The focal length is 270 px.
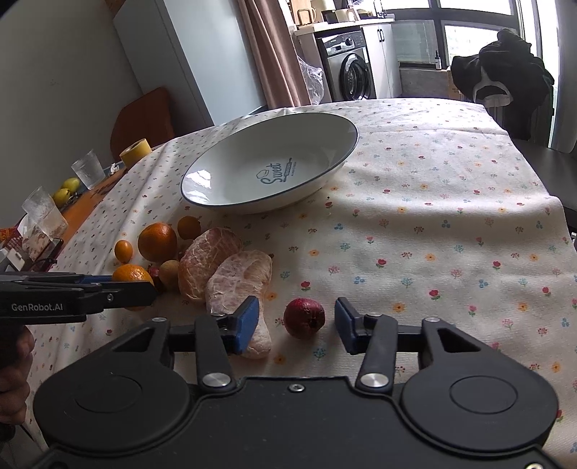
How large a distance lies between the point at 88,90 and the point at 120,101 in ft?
0.69

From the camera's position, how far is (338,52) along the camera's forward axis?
56.26 inches

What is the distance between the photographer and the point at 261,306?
18.0cm

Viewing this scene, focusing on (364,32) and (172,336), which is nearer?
(172,336)

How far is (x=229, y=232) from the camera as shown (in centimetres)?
22.7

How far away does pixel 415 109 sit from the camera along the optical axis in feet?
1.23

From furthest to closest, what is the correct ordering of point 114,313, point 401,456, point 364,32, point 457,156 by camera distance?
point 364,32, point 457,156, point 114,313, point 401,456

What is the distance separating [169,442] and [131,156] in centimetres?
66.8

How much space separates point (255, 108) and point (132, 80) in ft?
2.42

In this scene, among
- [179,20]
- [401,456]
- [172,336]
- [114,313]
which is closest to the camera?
[401,456]

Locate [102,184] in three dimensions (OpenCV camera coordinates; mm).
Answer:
(-542, -149, 600)

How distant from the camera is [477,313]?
0.14 metres

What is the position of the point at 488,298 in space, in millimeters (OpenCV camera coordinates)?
(125, 39, 138)

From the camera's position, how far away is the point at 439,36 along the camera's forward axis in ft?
5.66

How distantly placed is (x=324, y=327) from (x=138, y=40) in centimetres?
142.0

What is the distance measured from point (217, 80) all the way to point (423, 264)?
1.12 metres

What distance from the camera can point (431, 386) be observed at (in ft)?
0.16

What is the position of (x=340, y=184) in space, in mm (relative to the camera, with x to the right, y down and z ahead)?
(45, -54, 267)

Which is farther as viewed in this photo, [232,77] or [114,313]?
[232,77]

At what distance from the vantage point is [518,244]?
15.4cm

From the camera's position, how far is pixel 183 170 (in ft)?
1.37

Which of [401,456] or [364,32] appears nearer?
[401,456]

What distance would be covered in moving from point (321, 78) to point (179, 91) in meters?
0.88
